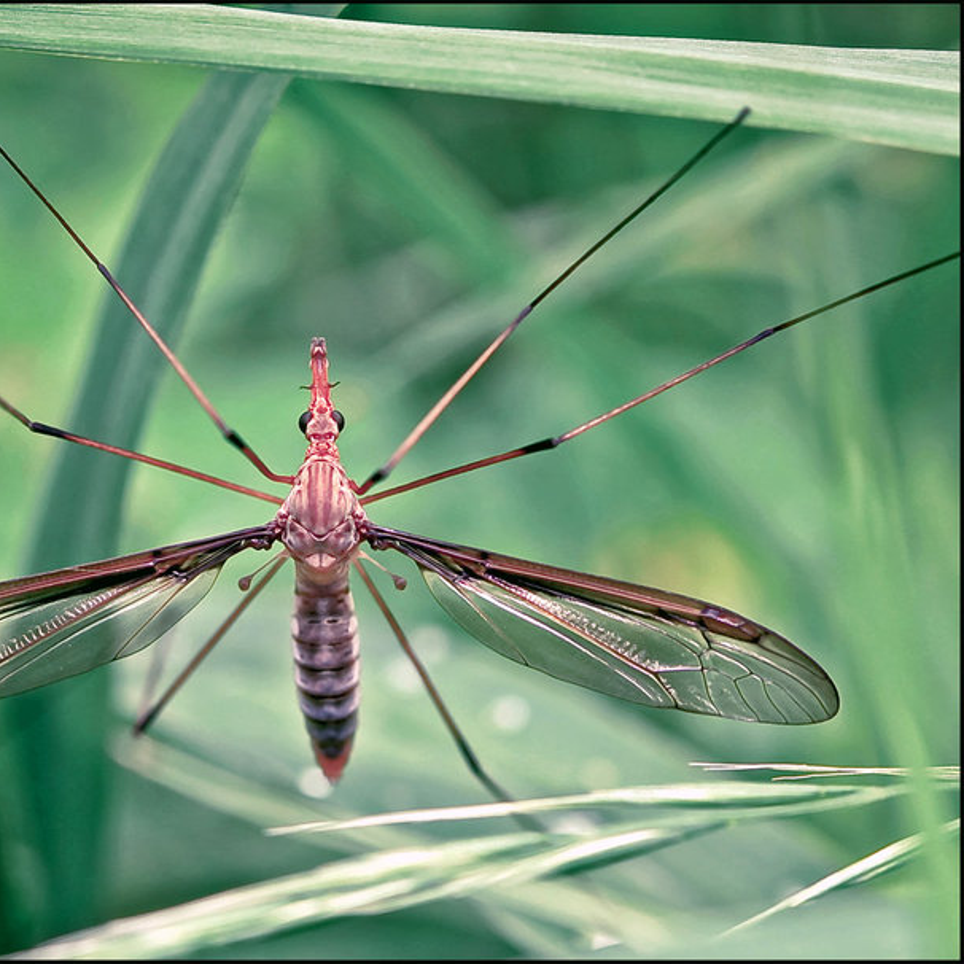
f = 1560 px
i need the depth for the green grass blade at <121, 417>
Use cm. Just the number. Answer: 6.5
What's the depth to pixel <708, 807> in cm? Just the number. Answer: 5.1
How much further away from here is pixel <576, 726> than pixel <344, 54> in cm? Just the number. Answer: 2.9
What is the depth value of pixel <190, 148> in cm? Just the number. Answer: 6.1
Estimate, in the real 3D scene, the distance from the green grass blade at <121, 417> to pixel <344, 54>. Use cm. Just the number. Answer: 2.0
